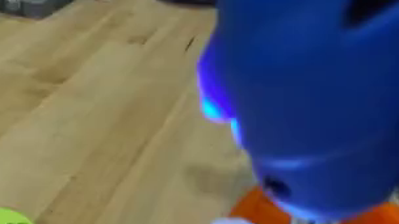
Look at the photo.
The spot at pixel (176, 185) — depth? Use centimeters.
42.6 cm from the camera.

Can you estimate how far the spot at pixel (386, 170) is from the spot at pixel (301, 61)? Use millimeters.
Estimated: 31 mm.

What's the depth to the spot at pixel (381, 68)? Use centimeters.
Close to 7.8 cm.

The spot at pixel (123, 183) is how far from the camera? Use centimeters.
Roughly 42.2 cm.

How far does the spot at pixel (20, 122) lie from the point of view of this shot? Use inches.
Looks like 19.3 in.

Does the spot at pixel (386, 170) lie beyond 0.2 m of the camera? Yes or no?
no

